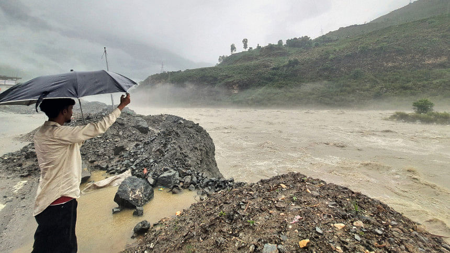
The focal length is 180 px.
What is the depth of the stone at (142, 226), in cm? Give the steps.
Endpoints: (133, 231), (150, 223)
Actual size ≈ 34.0 cm
Size in the image = √((150 - 133)² + (231 - 223)²) = 19 px
Distance = focal length · actual size / size in the image = 180 · 34.0 / 19 = 322.1 cm
